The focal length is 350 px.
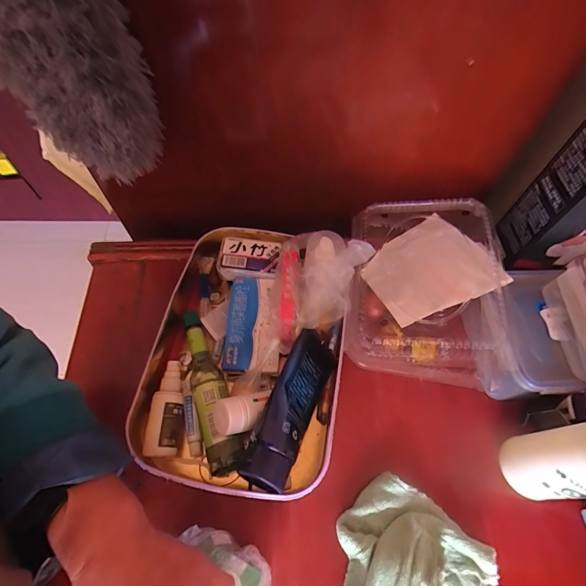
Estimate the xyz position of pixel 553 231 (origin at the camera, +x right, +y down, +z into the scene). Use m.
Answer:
(0.293, -0.069, 0.391)

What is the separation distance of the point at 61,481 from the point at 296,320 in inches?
9.18

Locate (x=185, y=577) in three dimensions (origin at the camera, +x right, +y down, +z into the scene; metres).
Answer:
(-0.077, 0.206, 0.251)

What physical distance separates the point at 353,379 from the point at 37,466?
31.3 cm

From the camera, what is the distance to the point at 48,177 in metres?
1.295

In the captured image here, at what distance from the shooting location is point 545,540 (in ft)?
1.228

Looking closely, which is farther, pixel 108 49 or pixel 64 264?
pixel 64 264

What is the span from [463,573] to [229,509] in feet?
0.786

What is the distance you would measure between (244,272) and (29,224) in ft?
4.143

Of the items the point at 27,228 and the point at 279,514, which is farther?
the point at 27,228

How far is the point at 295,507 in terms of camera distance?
1.195ft

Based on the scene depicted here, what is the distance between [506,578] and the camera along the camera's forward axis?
359 millimetres

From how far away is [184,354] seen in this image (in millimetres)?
436

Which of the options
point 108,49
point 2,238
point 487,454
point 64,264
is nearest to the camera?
point 108,49

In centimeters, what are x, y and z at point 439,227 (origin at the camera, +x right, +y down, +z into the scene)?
(19.3, -8.7, 45.7)

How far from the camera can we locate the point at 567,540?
1.211 ft

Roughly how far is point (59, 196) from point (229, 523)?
143.4 cm

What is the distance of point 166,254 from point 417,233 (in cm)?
35.8

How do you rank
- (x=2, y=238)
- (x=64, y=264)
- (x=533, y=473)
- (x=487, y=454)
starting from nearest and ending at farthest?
(x=533, y=473), (x=487, y=454), (x=2, y=238), (x=64, y=264)

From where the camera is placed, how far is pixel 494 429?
434 millimetres

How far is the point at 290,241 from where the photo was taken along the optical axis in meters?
0.422

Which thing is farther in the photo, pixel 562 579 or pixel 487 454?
pixel 487 454

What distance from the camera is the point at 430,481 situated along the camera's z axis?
41.6 cm
